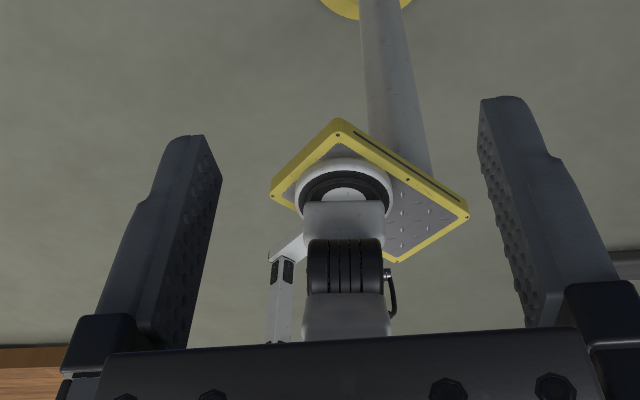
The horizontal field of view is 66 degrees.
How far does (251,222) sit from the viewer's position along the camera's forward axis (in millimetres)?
2337

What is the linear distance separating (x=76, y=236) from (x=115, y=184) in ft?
1.580

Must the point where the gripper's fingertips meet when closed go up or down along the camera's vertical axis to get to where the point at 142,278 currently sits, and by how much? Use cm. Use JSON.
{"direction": "down", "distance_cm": 3.1}

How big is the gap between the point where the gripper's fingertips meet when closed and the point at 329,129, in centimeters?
51.2

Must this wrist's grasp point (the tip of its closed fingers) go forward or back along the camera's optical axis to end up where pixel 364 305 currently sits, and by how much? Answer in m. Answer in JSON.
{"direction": "forward", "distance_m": 0.402}

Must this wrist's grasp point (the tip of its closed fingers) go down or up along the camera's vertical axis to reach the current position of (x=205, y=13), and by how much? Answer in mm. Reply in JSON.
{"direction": "up", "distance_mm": 580}

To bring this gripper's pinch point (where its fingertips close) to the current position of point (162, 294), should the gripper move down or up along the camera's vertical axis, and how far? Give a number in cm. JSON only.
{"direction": "down", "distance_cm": 3.4}

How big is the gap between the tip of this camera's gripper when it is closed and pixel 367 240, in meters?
0.466

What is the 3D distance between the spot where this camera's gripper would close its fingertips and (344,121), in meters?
0.518

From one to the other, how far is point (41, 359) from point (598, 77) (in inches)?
135.80

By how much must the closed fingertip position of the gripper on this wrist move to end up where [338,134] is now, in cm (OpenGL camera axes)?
(1.8, 6.7, -49.4)

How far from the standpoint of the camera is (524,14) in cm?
156.2

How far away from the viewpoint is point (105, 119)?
6.241 ft

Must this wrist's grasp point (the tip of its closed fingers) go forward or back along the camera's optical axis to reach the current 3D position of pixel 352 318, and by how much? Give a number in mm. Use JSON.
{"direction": "forward", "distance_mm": 378}

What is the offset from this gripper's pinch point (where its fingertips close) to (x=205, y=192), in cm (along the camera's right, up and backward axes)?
(-3.4, -1.3, 0.6)

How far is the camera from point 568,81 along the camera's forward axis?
1738 millimetres

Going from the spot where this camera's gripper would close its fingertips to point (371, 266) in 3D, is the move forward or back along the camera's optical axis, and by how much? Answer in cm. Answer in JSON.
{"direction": "forward", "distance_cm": 43.0}

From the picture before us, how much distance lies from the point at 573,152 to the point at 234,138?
1.353m

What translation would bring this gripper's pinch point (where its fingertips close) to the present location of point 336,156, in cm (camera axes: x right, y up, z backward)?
(1.6, 4.2, -51.9)

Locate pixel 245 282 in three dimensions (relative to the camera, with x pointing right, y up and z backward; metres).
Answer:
(-0.408, -0.452, -2.714)
